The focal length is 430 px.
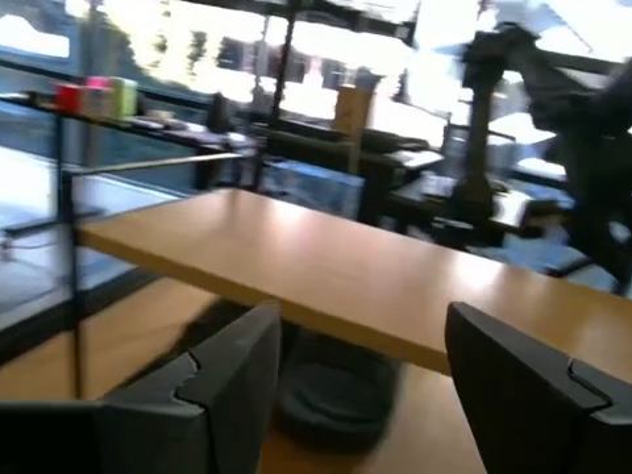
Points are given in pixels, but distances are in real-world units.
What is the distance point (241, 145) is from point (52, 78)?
8.968ft

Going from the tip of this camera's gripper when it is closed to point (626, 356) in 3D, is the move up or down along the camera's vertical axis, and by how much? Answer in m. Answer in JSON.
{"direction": "down", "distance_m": 0.052}

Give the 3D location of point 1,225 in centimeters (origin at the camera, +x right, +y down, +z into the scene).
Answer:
(-191.4, -6.8, 258.6)

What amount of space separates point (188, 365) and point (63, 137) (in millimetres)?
3191

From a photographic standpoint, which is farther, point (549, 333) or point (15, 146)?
point (15, 146)

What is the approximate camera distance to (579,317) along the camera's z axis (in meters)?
0.300

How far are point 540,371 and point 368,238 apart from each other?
31.3 cm

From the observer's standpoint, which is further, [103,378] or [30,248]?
[30,248]

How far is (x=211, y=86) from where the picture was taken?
3548 mm

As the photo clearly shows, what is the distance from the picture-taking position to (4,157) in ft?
12.628

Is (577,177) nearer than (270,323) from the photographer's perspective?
No

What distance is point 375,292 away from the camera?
0.267 m

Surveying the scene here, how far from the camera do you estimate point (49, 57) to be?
377.9 centimetres

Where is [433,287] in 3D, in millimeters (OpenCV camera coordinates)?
(82, 36, 297)

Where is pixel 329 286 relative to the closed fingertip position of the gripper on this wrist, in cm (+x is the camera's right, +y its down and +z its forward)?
(-0.2, 1.0, 15.1)

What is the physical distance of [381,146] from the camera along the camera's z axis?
1.120 meters

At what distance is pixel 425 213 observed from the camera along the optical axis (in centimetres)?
102.9

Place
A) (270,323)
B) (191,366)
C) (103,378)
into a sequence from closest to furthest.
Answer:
(191,366) < (270,323) < (103,378)

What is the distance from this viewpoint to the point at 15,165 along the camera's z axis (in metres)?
3.716

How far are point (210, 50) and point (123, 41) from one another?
0.786m

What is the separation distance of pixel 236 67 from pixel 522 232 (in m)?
3.404

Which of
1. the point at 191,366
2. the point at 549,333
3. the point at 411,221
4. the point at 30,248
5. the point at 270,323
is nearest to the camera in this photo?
the point at 191,366

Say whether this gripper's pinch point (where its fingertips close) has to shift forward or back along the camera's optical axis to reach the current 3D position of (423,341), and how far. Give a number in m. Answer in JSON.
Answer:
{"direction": "forward", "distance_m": 0.110}

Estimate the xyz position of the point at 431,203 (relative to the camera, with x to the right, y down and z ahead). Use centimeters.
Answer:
(27.8, -8.1, 102.8)

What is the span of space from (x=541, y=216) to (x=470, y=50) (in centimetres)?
36.7

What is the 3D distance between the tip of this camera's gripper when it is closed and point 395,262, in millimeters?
231

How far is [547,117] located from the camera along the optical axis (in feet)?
1.698
